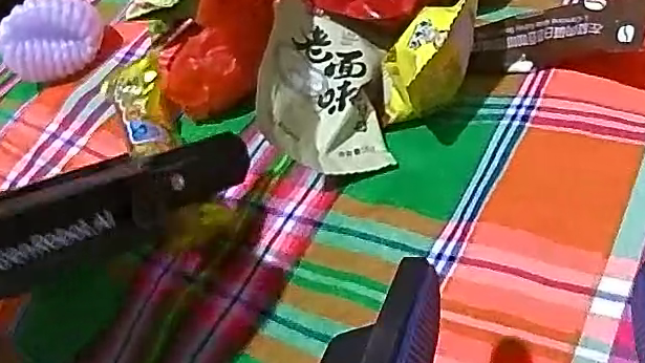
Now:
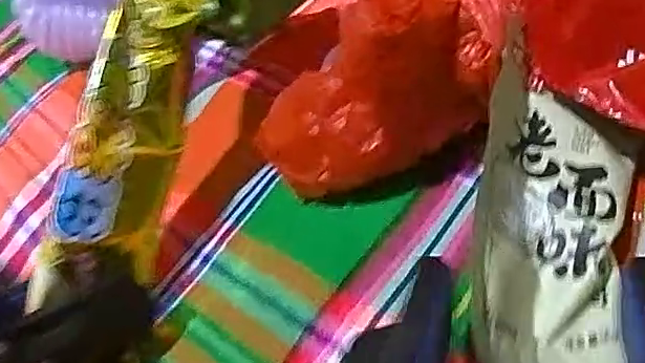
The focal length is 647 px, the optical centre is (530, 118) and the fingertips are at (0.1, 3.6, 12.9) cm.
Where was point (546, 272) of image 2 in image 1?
[323, 112]
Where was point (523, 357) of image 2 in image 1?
[309, 161]
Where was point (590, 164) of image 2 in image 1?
[352, 50]
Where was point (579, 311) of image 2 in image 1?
[348, 134]
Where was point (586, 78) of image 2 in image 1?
[349, 2]
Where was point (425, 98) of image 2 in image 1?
[257, 35]
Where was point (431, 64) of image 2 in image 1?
[257, 13]
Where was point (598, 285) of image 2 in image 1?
[359, 119]
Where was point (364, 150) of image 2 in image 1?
[226, 74]
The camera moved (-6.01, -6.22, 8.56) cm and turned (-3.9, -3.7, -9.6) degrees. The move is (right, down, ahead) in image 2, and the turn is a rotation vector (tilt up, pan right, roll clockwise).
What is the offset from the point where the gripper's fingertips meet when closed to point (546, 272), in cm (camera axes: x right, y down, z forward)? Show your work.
In image 1: (323, 112)
Lens distortion: small
Without the rotation = (323, 112) rotated by (3.9, 3.7, 9.6) degrees = (375, 38)
Disparity in y = 38 - 272 = -234 px
Pixels from centre = 38 - 118 = -80 px
Depth = (focal length × move down - pixels from centre × move ahead) / disparity = (647 × (-6.22) - (-80) × 8.56) / (-234) = (-4024.34 - (-684.8)) / (-234) = -3339.54 / (-234) = 14.3 cm
Right of the camera = (x - centre x) × depth / focal length = (546 - 530) × 14.3 / 647 = 0.4 cm
Down from the camera = (y - centre y) × depth / focal length = (272 - 118) × 14.3 / 647 = 3.4 cm
Offset = (right, down, depth) - fingertips = (0.4, 3.4, 14.3) - (0.1, 3.6, 12.9) = (0.3, -0.2, 1.4) cm
Would closing now pinch that exact spot? maybe
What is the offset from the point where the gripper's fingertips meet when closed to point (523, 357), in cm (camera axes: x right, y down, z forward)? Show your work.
In image 1: (309, 161)
Lens distortion: small
Without the rotation = (309, 161) rotated by (3.9, 3.7, 9.6) degrees = (354, 83)
Disparity in y = 83 - 357 = -274 px
Pixels from centre = 83 - 118 = -35 px
Depth = (focal length × move down - pixels from centre × move ahead) / disparity = (647 × (-6.22) - (-35) × 8.56) / (-274) = (-4024.34 - (-299.6)) / (-274) = -3724.74 / (-274) = 13.6 cm
Right of the camera ≈ -0.2 cm
Down from the camera ≈ 5.3 cm
Offset = (right, down, depth) - fingertips = (-0.2, 5.3, 13.6) - (0.1, 3.6, 12.9) = (-0.3, 1.7, 0.7) cm
Would closing now pinch that exact spot? maybe
